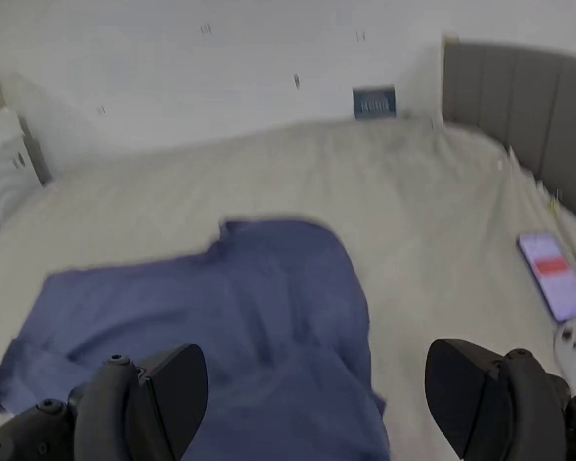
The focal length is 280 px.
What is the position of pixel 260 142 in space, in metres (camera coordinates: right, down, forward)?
(-0.098, -0.305, 0.943)

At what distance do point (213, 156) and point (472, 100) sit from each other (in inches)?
33.76

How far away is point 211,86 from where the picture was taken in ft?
3.472

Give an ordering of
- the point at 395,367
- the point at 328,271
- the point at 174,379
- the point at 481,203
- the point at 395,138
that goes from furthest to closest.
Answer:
the point at 395,138 > the point at 481,203 > the point at 328,271 > the point at 395,367 > the point at 174,379

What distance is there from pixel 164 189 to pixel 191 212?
209mm

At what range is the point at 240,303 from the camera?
0.385 meters

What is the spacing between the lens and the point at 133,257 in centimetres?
52.0

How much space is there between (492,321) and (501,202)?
26.7 centimetres

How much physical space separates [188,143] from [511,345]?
4.361 feet

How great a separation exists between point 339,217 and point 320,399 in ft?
1.073

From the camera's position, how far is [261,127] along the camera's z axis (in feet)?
3.773

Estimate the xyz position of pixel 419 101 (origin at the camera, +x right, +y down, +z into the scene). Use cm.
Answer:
(54.5, -54.6, 101.4)

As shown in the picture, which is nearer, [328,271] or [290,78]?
[328,271]

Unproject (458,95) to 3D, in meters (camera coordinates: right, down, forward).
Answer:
(0.566, -0.456, 0.752)

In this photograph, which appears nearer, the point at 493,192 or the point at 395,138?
the point at 493,192

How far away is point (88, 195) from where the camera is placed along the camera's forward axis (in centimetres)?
87.5

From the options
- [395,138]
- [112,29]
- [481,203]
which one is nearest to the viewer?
[481,203]

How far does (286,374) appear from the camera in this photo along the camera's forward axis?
0.960ft

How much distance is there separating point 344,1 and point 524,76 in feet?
2.450

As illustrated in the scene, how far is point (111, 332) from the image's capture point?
1.230ft

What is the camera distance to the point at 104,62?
993 mm

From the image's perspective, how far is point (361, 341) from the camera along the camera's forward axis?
0.305 meters
